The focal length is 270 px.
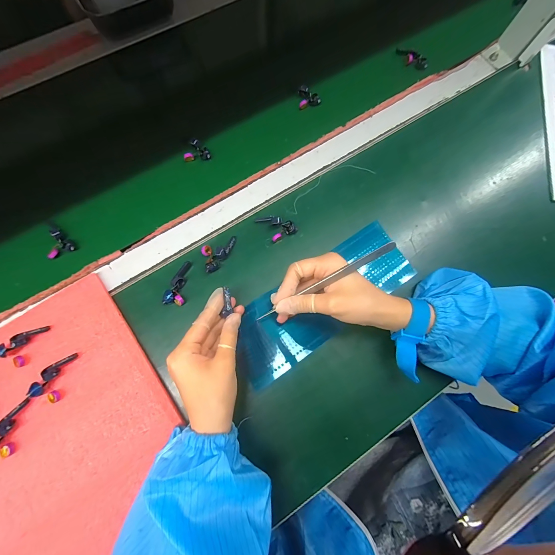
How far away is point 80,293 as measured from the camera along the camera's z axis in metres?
0.31

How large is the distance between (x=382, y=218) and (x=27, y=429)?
457 millimetres

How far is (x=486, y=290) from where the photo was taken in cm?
26.1

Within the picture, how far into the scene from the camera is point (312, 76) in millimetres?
1123

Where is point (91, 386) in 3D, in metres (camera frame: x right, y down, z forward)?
(-0.195, 0.114, 0.284)

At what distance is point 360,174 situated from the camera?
14.57 inches

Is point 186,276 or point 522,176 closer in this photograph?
point 186,276

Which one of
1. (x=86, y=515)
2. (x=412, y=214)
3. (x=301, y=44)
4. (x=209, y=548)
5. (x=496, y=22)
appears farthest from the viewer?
(x=301, y=44)

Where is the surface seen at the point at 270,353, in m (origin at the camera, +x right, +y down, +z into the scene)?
(-0.009, 0.088, 0.315)

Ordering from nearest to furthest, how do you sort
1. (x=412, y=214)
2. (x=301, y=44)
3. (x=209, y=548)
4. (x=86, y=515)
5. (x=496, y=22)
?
(x=209, y=548) < (x=86, y=515) < (x=412, y=214) < (x=496, y=22) < (x=301, y=44)

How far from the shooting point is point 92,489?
26.0 cm

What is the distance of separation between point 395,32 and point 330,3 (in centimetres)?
28.5

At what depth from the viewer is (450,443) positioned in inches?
10.91

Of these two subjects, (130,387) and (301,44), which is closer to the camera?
(130,387)

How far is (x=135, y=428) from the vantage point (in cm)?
27.4

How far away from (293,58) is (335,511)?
1.44 meters

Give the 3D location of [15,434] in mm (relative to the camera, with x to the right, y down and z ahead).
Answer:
(-260, 155, 269)

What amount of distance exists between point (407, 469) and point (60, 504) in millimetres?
349

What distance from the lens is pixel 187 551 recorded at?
0.20m

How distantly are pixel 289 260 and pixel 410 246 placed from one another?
0.16 metres

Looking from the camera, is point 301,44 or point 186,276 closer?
point 186,276

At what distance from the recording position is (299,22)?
1.04m

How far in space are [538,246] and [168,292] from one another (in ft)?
1.54
